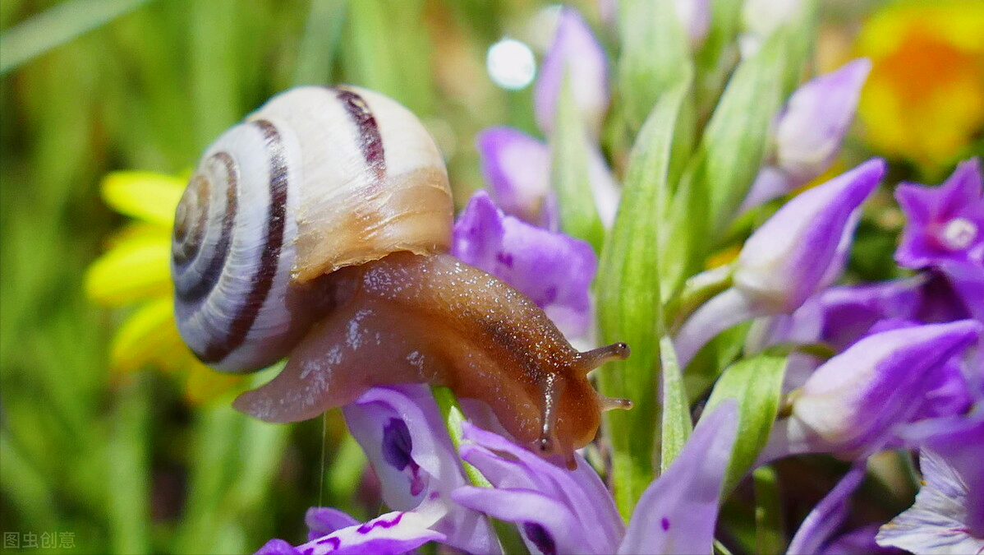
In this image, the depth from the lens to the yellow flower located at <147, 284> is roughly 8 centimeters.
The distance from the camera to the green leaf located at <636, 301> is 6 centimeters.
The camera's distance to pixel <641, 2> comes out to 7 centimeters.
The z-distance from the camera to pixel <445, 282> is 6 centimeters.
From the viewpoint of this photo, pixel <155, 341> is 8 centimeters away.
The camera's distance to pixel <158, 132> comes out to 11 centimeters.
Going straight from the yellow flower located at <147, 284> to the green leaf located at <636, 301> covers 4 centimeters.
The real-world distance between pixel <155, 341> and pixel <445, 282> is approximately 3 centimeters.
